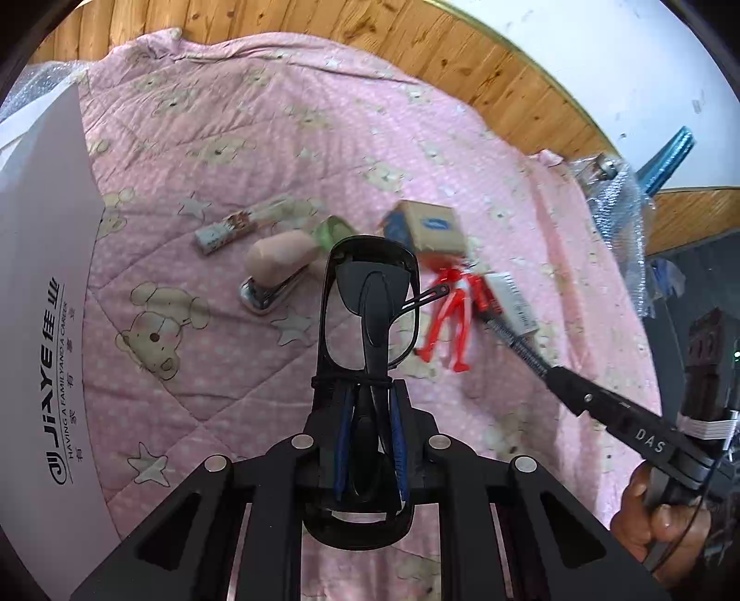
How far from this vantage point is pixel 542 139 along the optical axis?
52.7 centimetres

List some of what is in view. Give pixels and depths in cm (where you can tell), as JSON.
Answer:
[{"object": "pink bear-print quilt", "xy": [259, 139], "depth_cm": 23.8}, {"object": "white box printed JIAYE", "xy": [46, 301]}, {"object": "green tape roll", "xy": [331, 231], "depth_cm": 18.5}, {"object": "pink stapler", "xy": [273, 273], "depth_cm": 14.9}, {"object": "small cardboard box", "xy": [430, 227], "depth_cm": 20.1}]

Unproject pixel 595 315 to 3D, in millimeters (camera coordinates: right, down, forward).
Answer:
(376, 4, 367)

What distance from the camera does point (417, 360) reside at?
202 millimetres

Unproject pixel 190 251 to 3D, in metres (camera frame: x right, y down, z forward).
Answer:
(-0.124, -0.043, 0.166)

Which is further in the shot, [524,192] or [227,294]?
[524,192]

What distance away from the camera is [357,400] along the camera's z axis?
109 millimetres

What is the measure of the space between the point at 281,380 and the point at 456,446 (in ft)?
0.37

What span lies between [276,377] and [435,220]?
0.523 ft

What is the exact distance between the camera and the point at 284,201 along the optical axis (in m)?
0.21

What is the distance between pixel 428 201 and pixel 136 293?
28.5 cm

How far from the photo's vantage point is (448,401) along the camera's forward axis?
0.20 metres

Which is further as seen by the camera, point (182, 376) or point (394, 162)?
point (394, 162)

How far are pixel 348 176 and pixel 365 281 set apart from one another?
0.18m

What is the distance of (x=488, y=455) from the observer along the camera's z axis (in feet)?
0.61

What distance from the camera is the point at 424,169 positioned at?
0.32 m

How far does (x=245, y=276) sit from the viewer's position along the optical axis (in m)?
0.18

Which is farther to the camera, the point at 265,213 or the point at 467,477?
the point at 265,213
